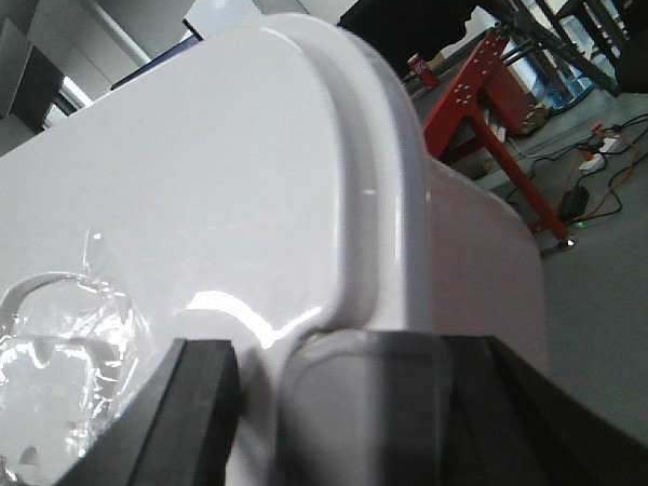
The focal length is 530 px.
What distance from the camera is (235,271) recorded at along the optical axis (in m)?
0.126

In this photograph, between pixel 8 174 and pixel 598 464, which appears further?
pixel 8 174

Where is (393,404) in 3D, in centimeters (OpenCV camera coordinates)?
(1.1, 2.6, 8.7)

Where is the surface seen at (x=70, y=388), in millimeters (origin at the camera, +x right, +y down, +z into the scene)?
(-72, 41, 155)

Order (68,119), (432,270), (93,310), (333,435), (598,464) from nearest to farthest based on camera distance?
(598,464) < (333,435) < (432,270) < (93,310) < (68,119)

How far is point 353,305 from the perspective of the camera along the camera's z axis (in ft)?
0.355

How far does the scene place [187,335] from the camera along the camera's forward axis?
0.129m

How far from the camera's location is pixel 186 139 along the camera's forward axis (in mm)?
150

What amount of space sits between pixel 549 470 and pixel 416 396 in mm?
21

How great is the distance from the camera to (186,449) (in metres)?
0.076

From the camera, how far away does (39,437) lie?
0.163 metres

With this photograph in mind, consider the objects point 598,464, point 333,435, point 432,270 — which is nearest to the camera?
point 598,464

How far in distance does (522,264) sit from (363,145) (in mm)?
94

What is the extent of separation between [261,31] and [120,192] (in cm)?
6.4

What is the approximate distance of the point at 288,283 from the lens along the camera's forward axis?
0.379 ft

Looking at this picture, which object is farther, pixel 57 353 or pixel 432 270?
pixel 57 353

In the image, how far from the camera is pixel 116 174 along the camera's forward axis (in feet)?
0.542

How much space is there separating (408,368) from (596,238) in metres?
1.754

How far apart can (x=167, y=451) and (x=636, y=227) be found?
5.649 ft

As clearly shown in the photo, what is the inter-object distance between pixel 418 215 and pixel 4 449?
0.490ft

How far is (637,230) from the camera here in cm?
151.8

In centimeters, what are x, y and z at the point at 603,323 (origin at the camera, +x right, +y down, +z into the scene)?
(70.1, 20.2, 135.9)

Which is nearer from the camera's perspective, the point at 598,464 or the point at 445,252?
the point at 598,464
